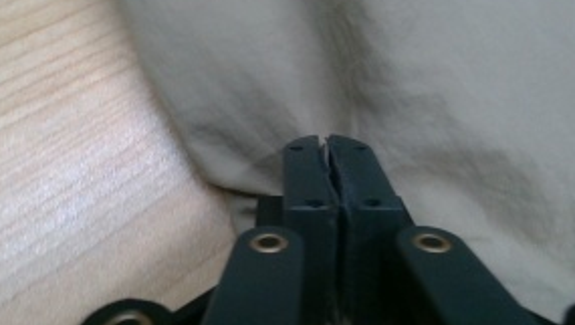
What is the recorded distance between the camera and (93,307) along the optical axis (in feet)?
0.336

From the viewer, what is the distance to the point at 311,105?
110 mm

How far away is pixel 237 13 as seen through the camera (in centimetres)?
11.7

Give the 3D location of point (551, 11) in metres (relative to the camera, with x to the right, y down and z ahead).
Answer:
(0.087, -0.050, 0.143)

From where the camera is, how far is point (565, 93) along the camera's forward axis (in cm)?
12.9

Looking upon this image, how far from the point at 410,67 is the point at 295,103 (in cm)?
3.2

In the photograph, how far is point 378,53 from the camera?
0.112m

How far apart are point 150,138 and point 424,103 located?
72mm

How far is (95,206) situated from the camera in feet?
0.363

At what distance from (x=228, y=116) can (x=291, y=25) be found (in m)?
0.035

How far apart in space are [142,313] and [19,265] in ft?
0.195

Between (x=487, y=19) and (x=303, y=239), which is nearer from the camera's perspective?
(x=303, y=239)

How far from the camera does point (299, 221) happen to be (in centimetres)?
7.8

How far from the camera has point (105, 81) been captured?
0.406 feet

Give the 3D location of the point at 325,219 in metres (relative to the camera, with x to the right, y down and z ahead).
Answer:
(0.007, 0.010, 0.079)

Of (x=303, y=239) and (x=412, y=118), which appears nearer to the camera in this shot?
(x=303, y=239)
